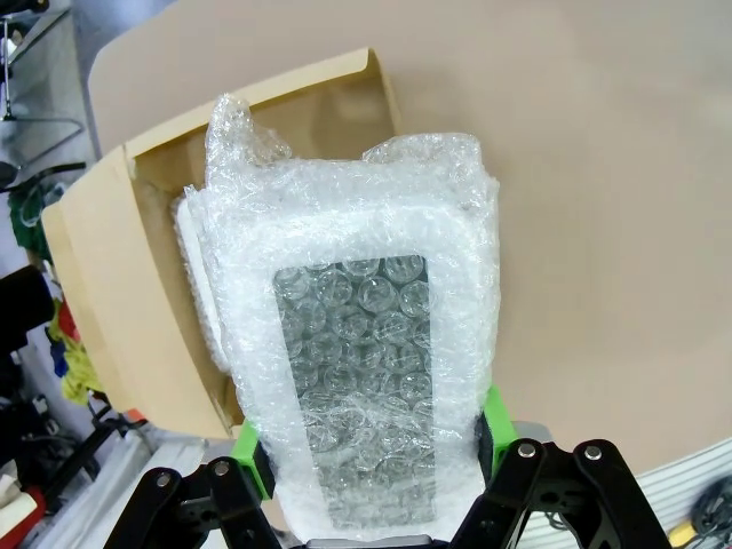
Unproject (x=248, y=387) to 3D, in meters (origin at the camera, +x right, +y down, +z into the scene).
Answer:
(-0.035, 0.031, 0.114)

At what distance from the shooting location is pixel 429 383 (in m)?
0.116

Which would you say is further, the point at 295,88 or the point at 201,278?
the point at 201,278

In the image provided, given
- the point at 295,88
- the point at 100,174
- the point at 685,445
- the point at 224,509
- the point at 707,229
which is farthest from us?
the point at 685,445

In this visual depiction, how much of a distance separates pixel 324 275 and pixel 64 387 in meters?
1.721

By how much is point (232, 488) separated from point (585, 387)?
13.87 inches

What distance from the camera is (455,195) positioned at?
0.337 feet

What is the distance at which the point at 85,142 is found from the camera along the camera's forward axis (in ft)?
4.167

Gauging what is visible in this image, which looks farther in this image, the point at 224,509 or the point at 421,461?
the point at 421,461

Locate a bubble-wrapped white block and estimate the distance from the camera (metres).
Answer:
(356,366), 0.112 metres

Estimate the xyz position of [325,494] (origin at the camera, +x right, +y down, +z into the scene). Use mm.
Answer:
(-16, 74, 131)

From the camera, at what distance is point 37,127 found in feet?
4.178

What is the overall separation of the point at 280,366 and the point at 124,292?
0.815 ft

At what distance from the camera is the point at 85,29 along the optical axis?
113.1cm

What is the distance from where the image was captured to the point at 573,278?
321mm

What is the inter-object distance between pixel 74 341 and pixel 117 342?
121.5cm

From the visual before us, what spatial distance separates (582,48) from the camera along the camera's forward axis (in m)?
0.262

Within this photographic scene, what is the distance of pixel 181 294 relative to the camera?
0.285 m
